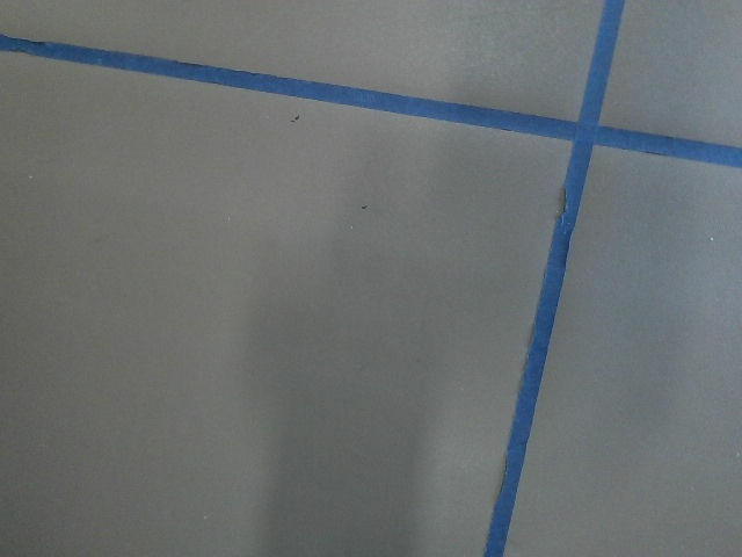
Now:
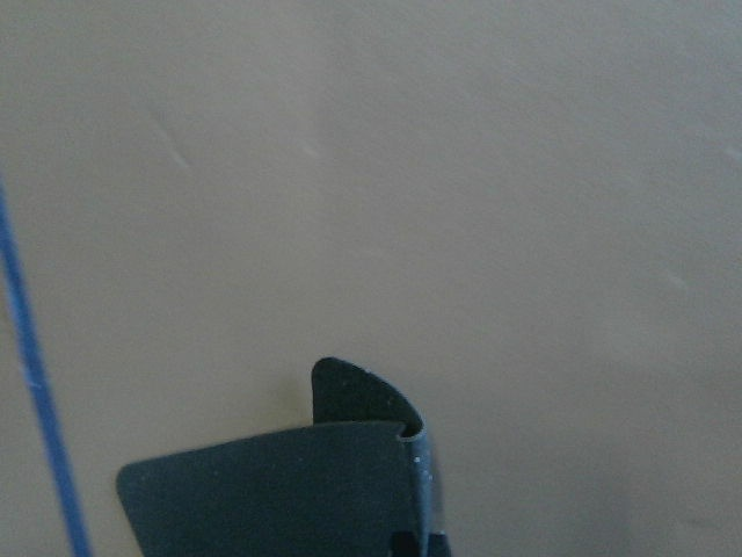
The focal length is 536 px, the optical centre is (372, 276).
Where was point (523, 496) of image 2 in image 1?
out of view
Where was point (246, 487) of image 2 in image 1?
out of view
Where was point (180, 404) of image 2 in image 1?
out of view
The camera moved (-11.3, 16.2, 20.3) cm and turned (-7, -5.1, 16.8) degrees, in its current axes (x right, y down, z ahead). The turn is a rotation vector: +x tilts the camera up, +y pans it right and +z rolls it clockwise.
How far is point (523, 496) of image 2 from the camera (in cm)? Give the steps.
Match in image 1: out of view, so can't triangulate
Depth ≈ 17.2 cm
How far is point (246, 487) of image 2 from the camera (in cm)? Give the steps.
Match in image 1: out of view, so can't triangulate
Depth ≈ 18.8 cm
